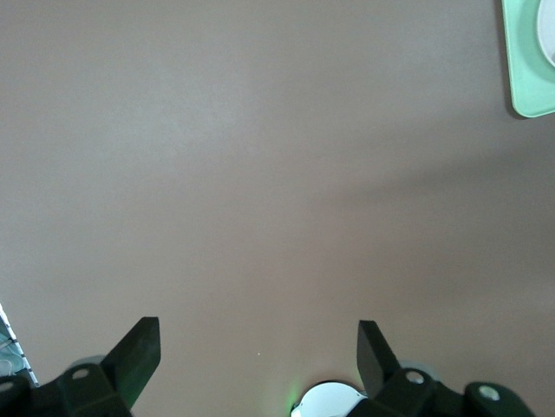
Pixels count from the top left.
- Checking: how far is the point at (477, 234) from my camera right now?
- 63.5 centimeters
- Checking: how far is the point at (381, 34) from my camera right now?
- 55.7 centimeters
- Checking: how far is the point at (22, 317) from my camera right now?
- 72.9 centimeters
- Checking: how far is the point at (199, 292) from my camera right now?
- 69.4 centimeters
- Checking: how far is the point at (453, 15) from my camera right now?
- 54.5 centimeters
- Checking: how far is the point at (431, 182) from my camera right now?
- 61.6 centimeters
